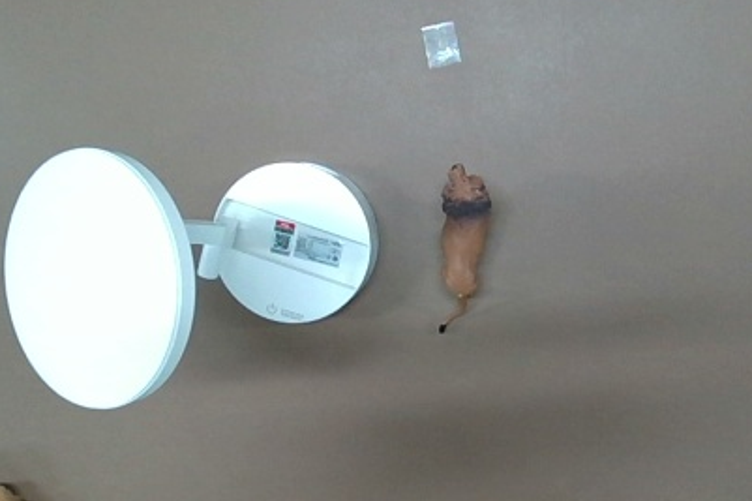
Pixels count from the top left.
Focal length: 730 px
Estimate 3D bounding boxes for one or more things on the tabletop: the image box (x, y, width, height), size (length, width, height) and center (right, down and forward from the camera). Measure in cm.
1. white round lamp: [4, 148, 375, 261]; [14.1, 11.2, 25.6]; [-8.8, 0.4, 44.3] cm
2. brown animal figurine: [439, 163, 52, 171]; [12.5, 3.3, 6.6]; [6.4, 0.3, 51.5] cm

